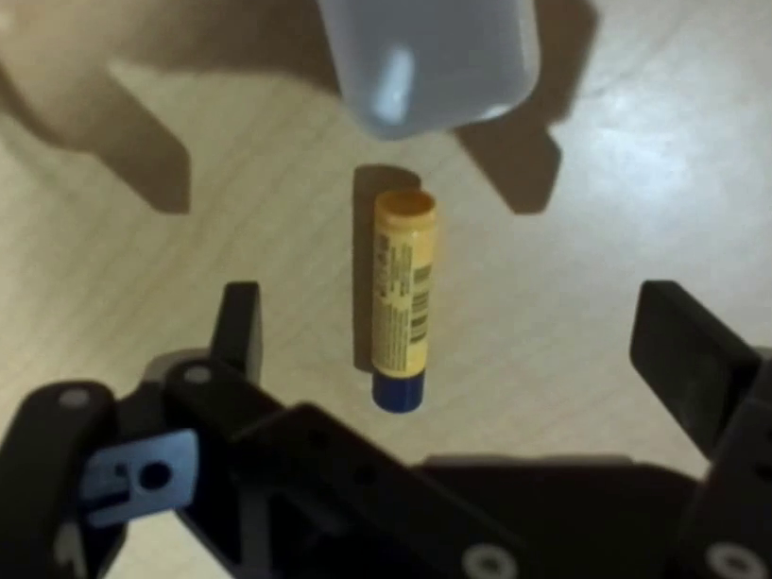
[INFO] the chapstick at (402, 296) grip opening (mm): 16
